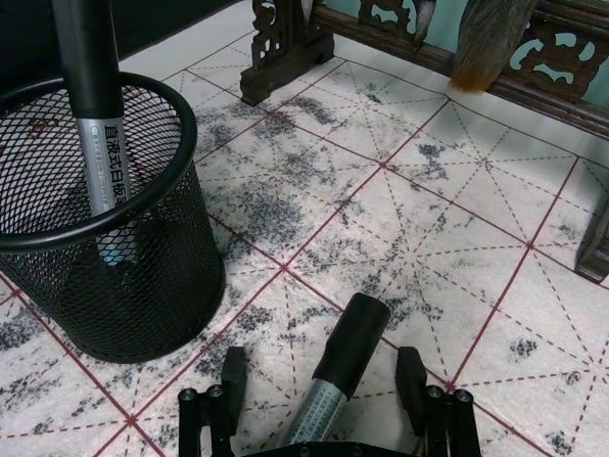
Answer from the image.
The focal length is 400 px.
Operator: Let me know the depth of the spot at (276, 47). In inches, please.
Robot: 11.8 in from the camera.
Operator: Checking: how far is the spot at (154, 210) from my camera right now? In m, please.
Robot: Depth: 0.129 m.
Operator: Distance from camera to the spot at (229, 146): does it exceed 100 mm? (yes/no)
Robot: yes
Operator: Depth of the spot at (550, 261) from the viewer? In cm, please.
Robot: Its depth is about 21.8 cm.
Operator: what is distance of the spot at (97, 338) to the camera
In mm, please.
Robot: It's about 163 mm away.
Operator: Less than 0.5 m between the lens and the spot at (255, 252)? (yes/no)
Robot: yes
